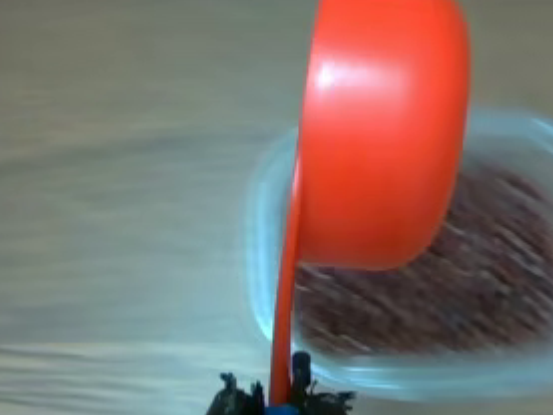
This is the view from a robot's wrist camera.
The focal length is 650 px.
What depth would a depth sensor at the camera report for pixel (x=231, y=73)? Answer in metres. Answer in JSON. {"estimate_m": 0.381}
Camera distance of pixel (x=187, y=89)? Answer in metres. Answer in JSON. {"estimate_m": 0.380}
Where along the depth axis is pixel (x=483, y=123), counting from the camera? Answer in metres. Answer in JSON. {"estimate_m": 0.361}
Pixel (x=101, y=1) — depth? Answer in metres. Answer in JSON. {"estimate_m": 0.396}
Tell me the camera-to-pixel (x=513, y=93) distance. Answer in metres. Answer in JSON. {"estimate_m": 0.368}
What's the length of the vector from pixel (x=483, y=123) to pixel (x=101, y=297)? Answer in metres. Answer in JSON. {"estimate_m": 0.232}
